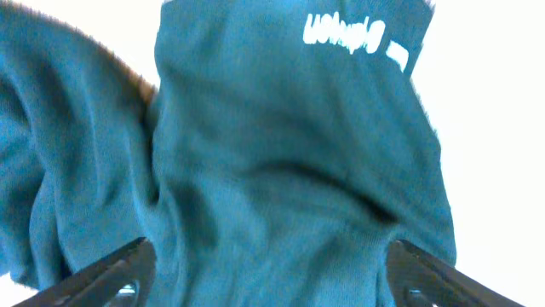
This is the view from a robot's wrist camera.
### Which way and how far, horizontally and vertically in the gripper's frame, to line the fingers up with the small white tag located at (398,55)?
Right by 65 millimetres, up by 58 millimetres.

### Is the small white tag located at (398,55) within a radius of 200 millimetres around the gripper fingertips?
Yep.

